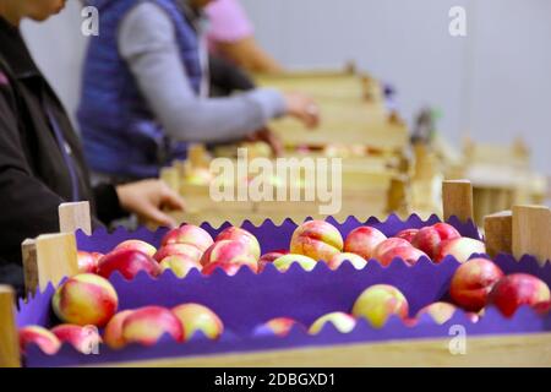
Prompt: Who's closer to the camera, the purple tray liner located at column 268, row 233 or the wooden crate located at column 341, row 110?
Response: The purple tray liner sits closer.

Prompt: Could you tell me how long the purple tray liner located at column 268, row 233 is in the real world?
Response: Somewhere around 0.50 m.

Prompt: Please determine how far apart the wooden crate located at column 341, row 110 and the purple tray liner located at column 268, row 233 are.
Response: approx 1.79 m

